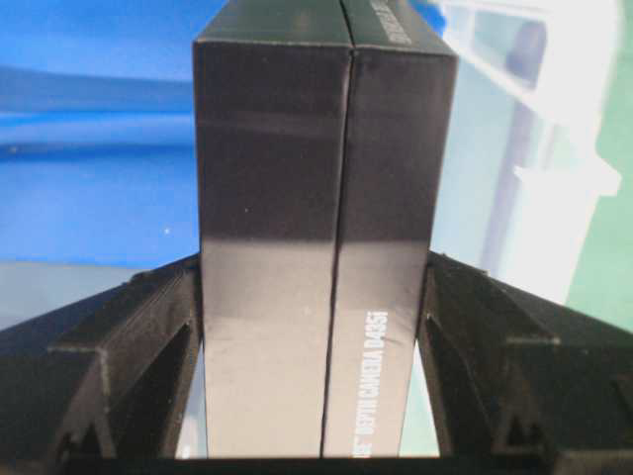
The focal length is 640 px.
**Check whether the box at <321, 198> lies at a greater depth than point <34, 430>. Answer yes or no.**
yes

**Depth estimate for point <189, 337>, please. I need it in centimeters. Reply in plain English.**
The photo places point <189, 337> at a depth of 14.2 cm.

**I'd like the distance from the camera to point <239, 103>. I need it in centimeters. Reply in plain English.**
The depth of point <239, 103> is 12.3 cm.

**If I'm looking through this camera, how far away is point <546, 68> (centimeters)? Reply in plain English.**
The distance from the camera to point <546, 68> comes out to 18.1 cm.

